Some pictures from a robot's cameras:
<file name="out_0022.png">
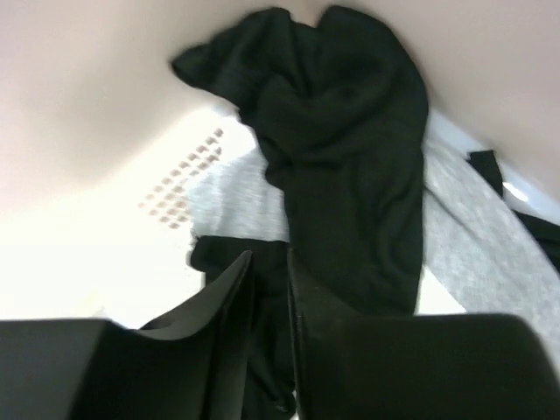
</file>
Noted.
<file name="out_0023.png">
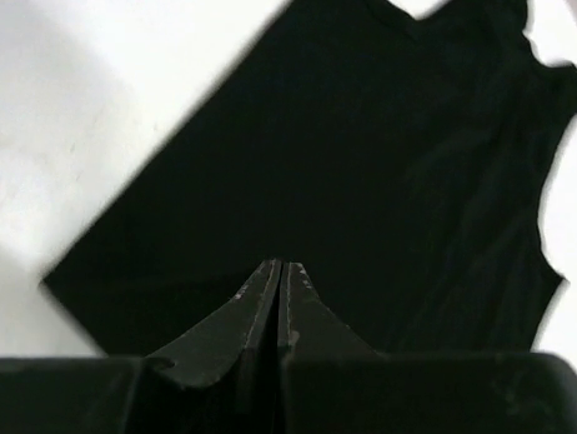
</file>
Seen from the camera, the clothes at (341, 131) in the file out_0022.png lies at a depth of 21.1 cm.
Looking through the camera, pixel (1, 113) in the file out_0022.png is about 20.1 cm away.
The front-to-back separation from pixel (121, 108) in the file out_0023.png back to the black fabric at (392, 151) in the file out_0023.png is 11.5 cm.
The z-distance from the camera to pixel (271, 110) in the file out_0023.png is 31.6 cm.
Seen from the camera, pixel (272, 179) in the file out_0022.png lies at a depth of 26.5 cm.
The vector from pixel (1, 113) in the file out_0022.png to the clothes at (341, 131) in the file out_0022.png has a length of 20.3 cm.
